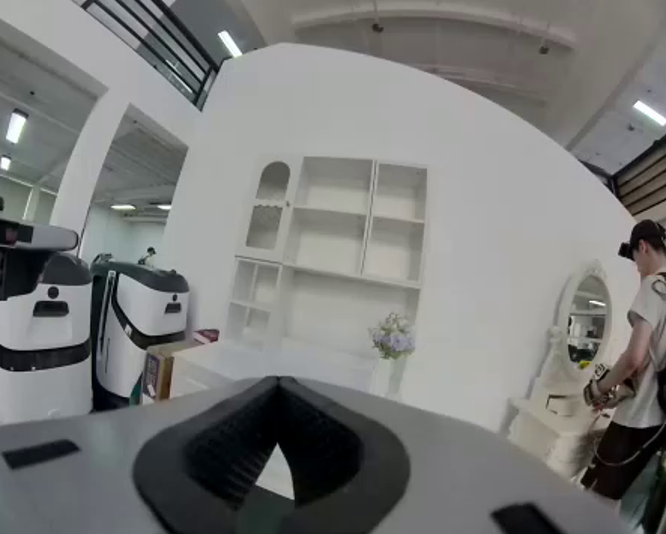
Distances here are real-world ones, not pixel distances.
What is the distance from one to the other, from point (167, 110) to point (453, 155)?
241.5 cm

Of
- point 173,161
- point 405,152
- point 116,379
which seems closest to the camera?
point 116,379

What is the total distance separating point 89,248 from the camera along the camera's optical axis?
3907 millimetres

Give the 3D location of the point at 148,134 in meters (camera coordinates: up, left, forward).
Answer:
(1.462, 1.893, 1.697)

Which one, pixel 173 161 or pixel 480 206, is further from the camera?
pixel 173 161

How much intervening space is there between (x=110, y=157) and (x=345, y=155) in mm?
3572

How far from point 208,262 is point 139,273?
21.88 inches

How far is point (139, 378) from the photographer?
0.929 metres

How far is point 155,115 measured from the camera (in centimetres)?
140.2

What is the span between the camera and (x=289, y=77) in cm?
169.9

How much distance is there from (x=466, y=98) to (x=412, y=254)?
51.74 inches

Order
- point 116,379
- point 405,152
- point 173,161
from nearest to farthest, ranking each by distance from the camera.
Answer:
point 116,379, point 405,152, point 173,161

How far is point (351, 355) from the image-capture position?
4.284 feet

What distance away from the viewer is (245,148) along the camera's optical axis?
164.7 centimetres

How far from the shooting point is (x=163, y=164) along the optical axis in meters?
2.493

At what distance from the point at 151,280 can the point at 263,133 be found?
142.2 centimetres

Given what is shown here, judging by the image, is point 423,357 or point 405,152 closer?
point 423,357

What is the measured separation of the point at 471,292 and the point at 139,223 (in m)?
6.695

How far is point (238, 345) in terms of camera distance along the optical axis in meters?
1.147

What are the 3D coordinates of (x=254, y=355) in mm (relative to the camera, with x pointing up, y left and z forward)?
(-468, 394, 1081)

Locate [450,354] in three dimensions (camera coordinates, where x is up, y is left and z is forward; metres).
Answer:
(-0.474, -0.666, 1.196)

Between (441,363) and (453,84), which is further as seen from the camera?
(453,84)

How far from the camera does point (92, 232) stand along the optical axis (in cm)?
396.3
